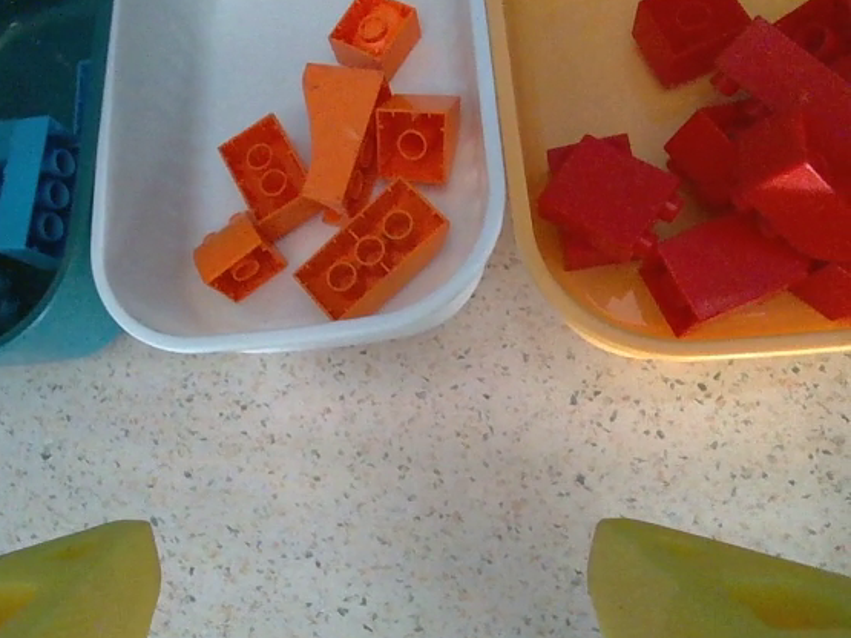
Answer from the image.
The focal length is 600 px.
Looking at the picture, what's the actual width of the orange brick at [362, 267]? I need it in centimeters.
3.6 cm
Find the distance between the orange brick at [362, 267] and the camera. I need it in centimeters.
25.6 cm
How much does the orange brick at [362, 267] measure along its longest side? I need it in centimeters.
6.4 cm
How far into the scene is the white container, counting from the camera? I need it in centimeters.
32.6 cm
